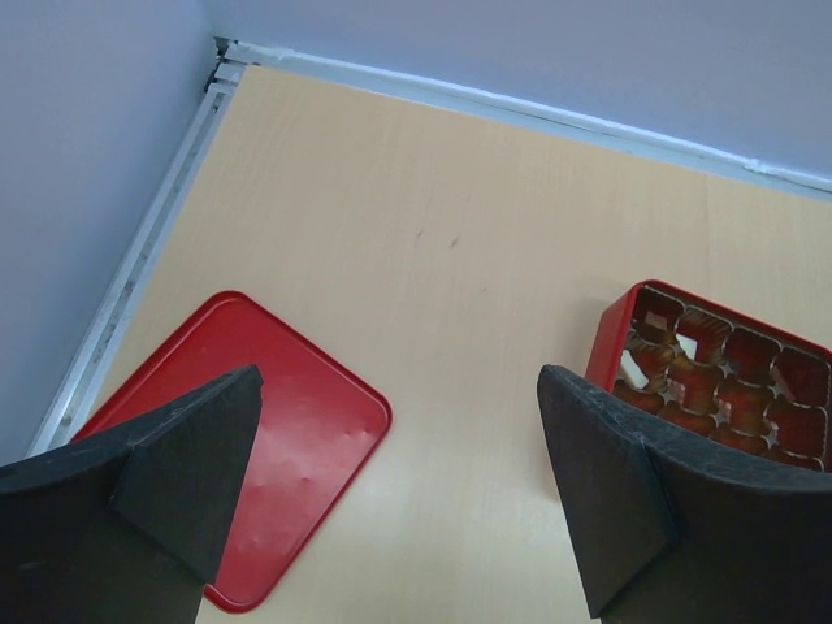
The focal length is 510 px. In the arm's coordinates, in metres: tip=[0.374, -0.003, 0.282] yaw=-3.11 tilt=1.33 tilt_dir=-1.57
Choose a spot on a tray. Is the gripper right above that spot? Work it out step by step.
Tray: pixel (325, 421)
Going straight down, the gripper lands at: (376, 487)
Gap right in the image ≈ -0.041 m
Gap up in the image ≈ 0.048 m
Image right, in the arm's axes = (cos(yaw), sin(yaw)) = (cos(-3.11), sin(-3.11)) = (-1.000, -0.032)
Image up, in the arm's axes = (-sin(yaw), cos(yaw)) = (0.032, -1.000)
Move = gap right × image right + gap up × image up = -0.041 × (-1.000, -0.032) + 0.048 × (0.032, -1.000) = (0.043, -0.047) m
New position = tip + move = (0.374, -0.003) + (0.043, -0.047) = (0.417, -0.050) m
Length of the move = √(0.043² + (-0.047)²) = 0.064 m
Lined up (within 0.02 m)? 0.064 ≥ 0.02, so no
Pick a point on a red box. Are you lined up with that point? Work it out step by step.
Red box: pixel (744, 384)
Going straight down, the gripper lands at: (376, 487)
Gap right in the image ≈ 0.303 m
Gap up in the image ≈ 0.079 m
Image right, in the arm's axes = (cos(yaw), sin(yaw)) = (cos(-3.11), sin(-3.11)) = (-1.000, -0.032)
Image up, in the arm's axes = (-sin(yaw), cos(yaw)) = (0.032, -1.000)
Move = gap right × image right + gap up × image up = 0.303 × (-1.000, -0.032) + 0.079 × (0.032, -1.000) = (-0.300, -0.089) m
New position = tip + move = (0.374, -0.003) + (-0.300, -0.089) = (0.074, -0.092) m
Length of the move = √((-0.300)² + (-0.089)²) = 0.313 m
Lined up (within 0.02 m)? 0.313 ≥ 0.02, so no
